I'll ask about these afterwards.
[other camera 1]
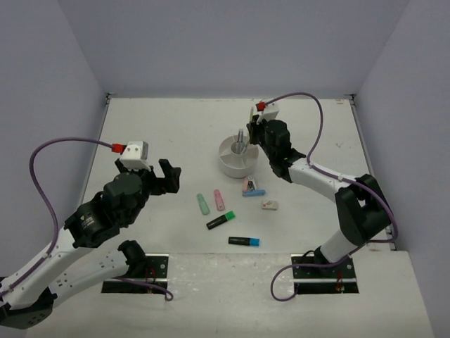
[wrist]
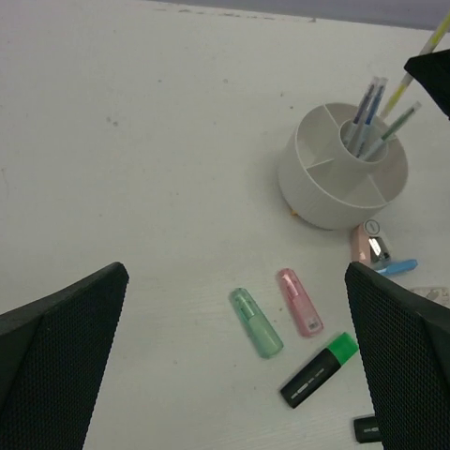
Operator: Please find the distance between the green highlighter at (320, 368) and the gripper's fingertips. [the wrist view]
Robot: 30.5 cm
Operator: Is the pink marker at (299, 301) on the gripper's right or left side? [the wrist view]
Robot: right
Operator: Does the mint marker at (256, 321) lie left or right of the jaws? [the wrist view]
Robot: right
